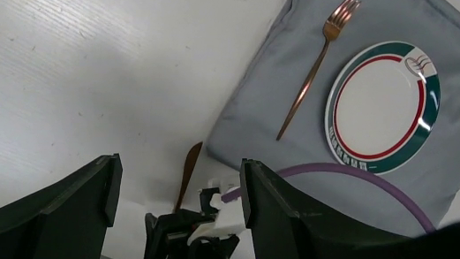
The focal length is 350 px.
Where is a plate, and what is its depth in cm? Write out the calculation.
Position in the image: (383, 100)
Opposite edges: (363, 169), (402, 42)
Span in pixels = sqrt((402 - 363)^2 + (169 - 42)^2) = 133 px
True span ≈ 19.6 cm
Depth = focal length * true span / span in pixels = 350 * 19.6 / 133 = 51.6 cm
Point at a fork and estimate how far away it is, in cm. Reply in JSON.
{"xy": [336, 21], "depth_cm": 47.0}
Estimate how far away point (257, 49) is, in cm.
45.6
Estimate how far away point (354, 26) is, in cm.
48.0
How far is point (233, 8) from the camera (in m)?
0.436
